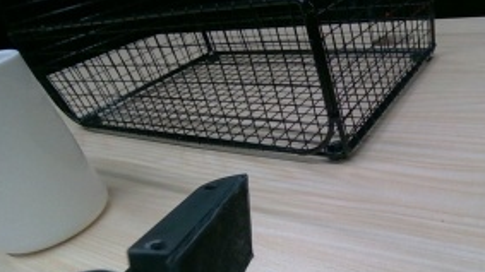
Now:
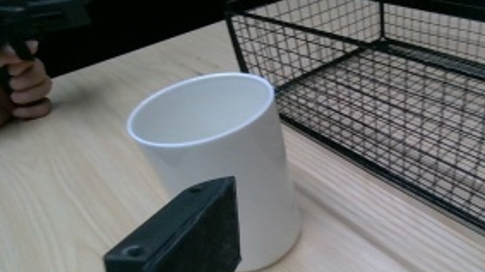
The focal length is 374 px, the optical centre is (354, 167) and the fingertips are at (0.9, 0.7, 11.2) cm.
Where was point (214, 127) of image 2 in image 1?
out of view
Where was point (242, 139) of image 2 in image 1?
out of view
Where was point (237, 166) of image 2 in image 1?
out of view
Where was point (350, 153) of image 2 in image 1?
[164, 134]
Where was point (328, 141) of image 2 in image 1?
[144, 131]
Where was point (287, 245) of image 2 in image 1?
[91, 217]
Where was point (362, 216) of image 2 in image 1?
[175, 177]
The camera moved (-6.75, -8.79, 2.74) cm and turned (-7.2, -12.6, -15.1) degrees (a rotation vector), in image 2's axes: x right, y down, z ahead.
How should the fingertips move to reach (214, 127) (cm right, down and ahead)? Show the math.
Same point in image 1: out of view, so can't triangulate
Estimated depth ≈ 23.1 cm
Right of the camera = (x - centre x) · depth / focal length = (214 - 354) · 23.1 / 374 = -8.6 cm
Down from the camera = (y - centre y) · depth / focal length = (127 - 167) · 23.1 / 374 = -2.5 cm
Offset = (right, down, depth) - fingertips = (-8.6, -2.5, 23.1) - (0.9, 0.7, 11.2) = (-9.5, -3.2, 11.9) cm
Between the fingers? no
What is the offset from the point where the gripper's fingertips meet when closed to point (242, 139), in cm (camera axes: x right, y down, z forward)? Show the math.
Same point in image 1: out of view, so can't triangulate
Estimated depth ≈ 17.0 cm
Right of the camera = (x - centre x) · depth / focal length = (242 - 354) · 17.0 / 374 = -5.1 cm
Down from the camera = (y - centre y) · depth / focal length = (139 - 167) · 17.0 / 374 = -1.3 cm
Offset = (right, down, depth) - fingertips = (-5.1, -1.3, 17.0) - (0.9, 0.7, 11.2) = (-6.0, -2.0, 5.8) cm
Between the fingers? no
